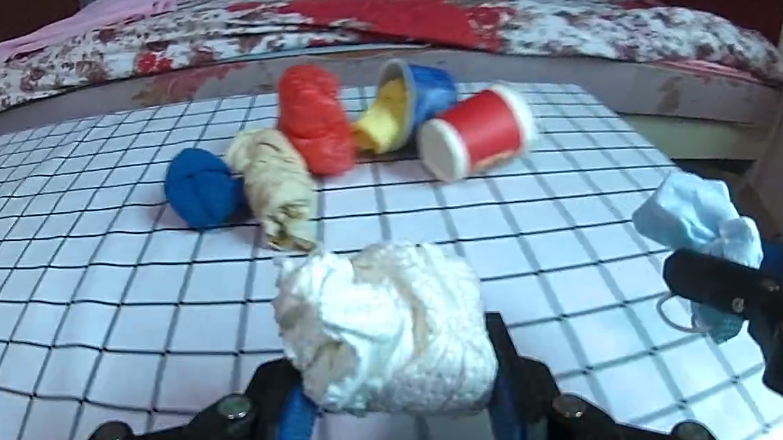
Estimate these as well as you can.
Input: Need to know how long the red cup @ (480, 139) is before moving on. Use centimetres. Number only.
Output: 9.9
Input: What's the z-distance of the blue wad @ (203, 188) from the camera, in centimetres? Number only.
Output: 27.7
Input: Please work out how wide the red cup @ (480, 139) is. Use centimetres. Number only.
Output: 5.9
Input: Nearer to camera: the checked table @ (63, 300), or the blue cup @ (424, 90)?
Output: checked table
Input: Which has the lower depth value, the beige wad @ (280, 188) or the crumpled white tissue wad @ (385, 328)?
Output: crumpled white tissue wad
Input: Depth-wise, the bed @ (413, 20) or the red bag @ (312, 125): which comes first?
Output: red bag
